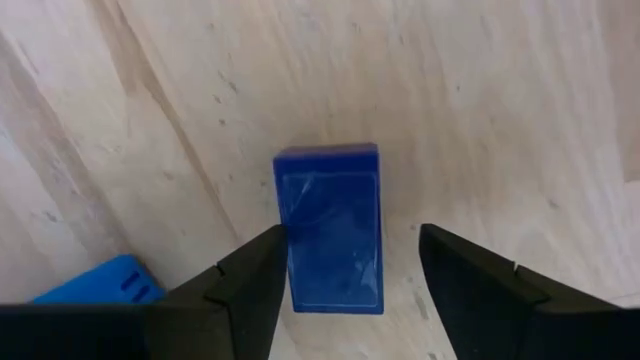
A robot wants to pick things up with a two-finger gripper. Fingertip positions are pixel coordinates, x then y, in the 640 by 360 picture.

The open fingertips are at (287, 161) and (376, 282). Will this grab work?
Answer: No

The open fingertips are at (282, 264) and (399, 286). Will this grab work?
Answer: Yes

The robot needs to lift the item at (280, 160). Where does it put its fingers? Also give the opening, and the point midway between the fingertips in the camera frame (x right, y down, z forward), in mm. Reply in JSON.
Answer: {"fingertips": [[267, 226], [411, 222]], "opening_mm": 54, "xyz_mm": [6, 16, 120]}

